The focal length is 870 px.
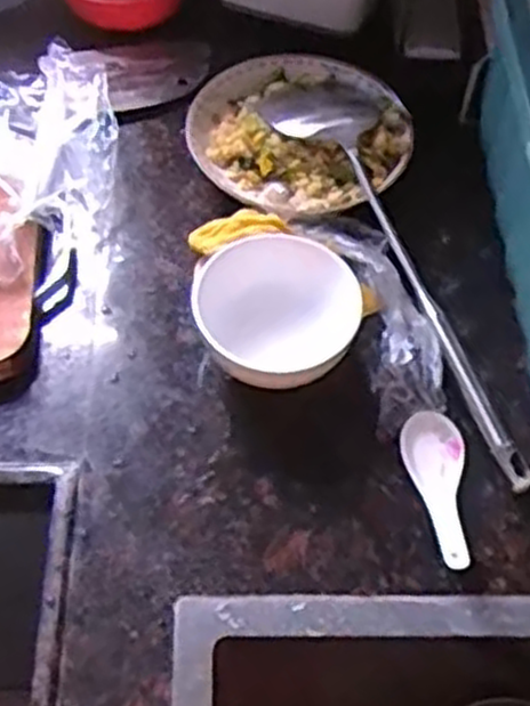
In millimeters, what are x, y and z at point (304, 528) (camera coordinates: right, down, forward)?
(25, 111, 561)

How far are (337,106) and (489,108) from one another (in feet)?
0.41

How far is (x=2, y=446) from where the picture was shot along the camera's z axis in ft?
1.92

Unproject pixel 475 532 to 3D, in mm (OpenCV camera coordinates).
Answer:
(132, 112, 559)

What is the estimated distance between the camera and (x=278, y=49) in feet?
2.62

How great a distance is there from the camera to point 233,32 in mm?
818

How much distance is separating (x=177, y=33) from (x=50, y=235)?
0.949 ft

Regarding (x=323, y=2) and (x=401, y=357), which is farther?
(x=323, y=2)

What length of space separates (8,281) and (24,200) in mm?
74

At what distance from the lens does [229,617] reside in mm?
531

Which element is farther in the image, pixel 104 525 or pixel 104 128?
pixel 104 128

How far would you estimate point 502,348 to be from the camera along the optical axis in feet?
2.10

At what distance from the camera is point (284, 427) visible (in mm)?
673

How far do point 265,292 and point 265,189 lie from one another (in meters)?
0.13

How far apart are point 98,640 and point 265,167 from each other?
1.252 feet

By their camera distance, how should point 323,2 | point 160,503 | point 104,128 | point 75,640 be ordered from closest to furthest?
point 75,640 → point 160,503 → point 104,128 → point 323,2

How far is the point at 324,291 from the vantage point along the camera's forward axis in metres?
0.61

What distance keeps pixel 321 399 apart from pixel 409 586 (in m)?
0.17

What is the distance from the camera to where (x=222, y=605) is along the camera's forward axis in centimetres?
53.5

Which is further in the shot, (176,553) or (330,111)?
(330,111)

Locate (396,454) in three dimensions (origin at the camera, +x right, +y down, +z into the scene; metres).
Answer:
(0.089, 0.068, 0.599)

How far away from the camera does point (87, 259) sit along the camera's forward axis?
673mm

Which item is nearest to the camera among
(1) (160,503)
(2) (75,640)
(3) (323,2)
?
(2) (75,640)
